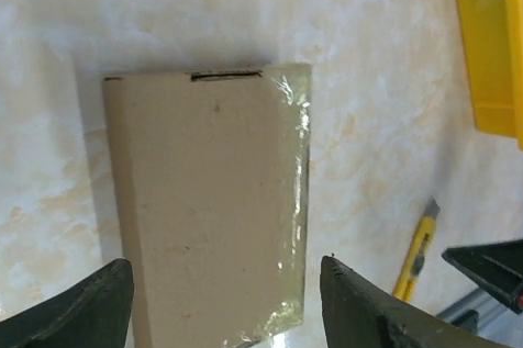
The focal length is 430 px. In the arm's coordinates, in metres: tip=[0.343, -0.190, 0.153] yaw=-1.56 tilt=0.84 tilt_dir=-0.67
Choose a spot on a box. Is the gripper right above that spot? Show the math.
Box: at (212, 212)
Going straight down, the gripper lands at: (95, 199)
Gap right in the image ≈ 0.063 m
Gap up in the image ≈ -0.012 m
Image right, in the arm's axes = (cos(yaw), sin(yaw)) = (cos(-1.56), sin(-1.56)) = (0.011, -1.000)
Image up, in the arm's axes = (-sin(yaw), cos(yaw)) = (1.000, 0.011)
Move = gap right * image right + gap up * image up = 0.063 * (0.011, -1.000) + (-0.012) * (1.000, 0.011) = (-0.011, -0.063) m
Goal = tip + move = (0.343, -0.190) + (-0.011, -0.063) = (0.332, -0.253) m
Length of the move = sqrt((-0.011)^2 + (-0.063)^2) = 0.064 m
Lined up (within 0.02 m)? 0.064 >= 0.02, so no
